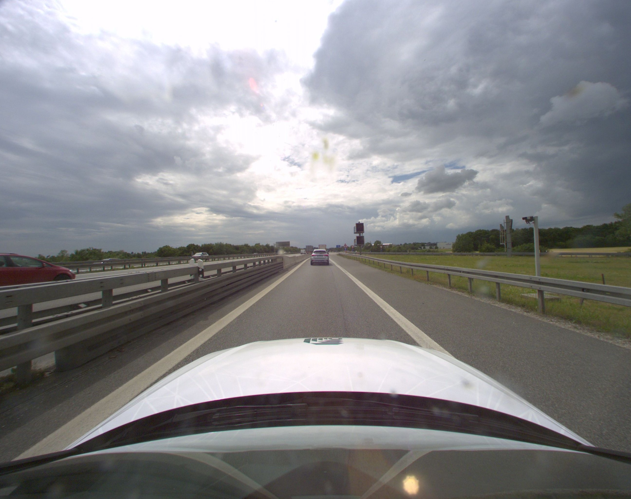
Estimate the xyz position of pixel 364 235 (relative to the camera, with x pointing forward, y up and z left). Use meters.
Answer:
(41.60, 2.21, -7.82)

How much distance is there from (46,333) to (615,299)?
8.11 meters

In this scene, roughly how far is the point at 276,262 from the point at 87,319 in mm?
12491

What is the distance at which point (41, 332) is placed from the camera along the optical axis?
8.35 feet

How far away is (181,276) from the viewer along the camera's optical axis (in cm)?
572

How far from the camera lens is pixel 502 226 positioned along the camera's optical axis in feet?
145

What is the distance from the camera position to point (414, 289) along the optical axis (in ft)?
28.8

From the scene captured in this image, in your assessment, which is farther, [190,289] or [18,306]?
[190,289]

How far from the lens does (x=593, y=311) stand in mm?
6083

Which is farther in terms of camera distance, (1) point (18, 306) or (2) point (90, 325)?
(2) point (90, 325)

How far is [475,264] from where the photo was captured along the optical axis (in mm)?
23122

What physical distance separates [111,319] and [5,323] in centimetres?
103

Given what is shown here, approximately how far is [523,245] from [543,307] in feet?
198

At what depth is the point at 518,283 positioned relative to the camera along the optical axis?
600 cm

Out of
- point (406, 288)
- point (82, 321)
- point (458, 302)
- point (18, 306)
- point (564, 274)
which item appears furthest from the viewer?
point (564, 274)

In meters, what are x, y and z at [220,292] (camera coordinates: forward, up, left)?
(7.28, -1.36, 3.07)

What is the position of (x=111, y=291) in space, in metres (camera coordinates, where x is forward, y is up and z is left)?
(3.78, -0.68, 3.34)

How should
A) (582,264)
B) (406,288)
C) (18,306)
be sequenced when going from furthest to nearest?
(582,264) → (406,288) → (18,306)

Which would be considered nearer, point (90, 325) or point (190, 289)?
point (90, 325)

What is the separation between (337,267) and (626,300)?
53.2 feet

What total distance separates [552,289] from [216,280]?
8.20 m

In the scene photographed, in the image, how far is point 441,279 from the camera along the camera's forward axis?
11850 mm

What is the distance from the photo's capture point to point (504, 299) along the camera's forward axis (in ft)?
22.7
